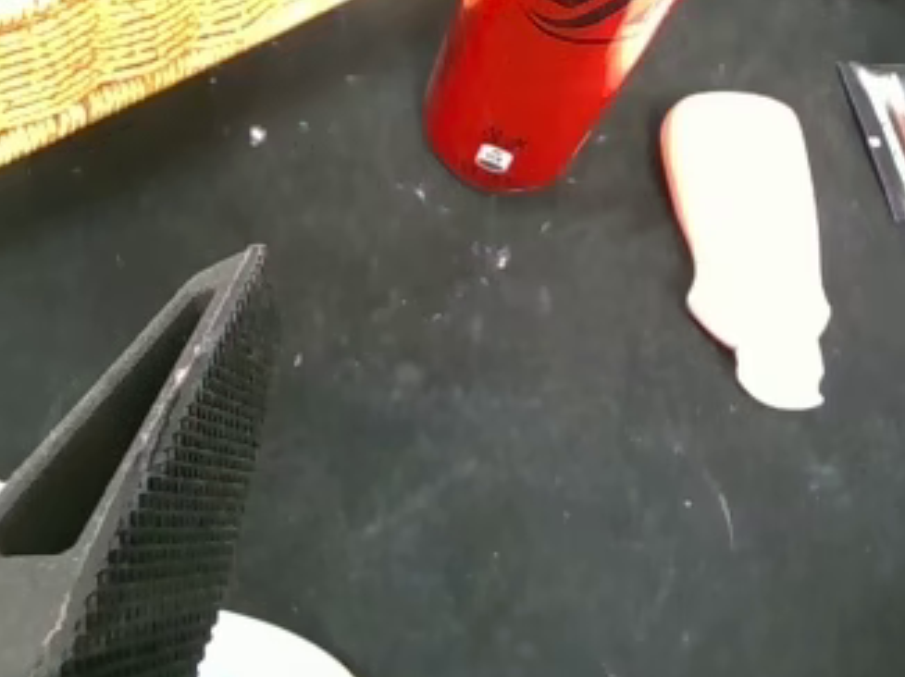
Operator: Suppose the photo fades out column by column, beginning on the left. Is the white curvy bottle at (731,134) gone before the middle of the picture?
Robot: no
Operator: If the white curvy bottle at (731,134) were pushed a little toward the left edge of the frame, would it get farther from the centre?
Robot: no
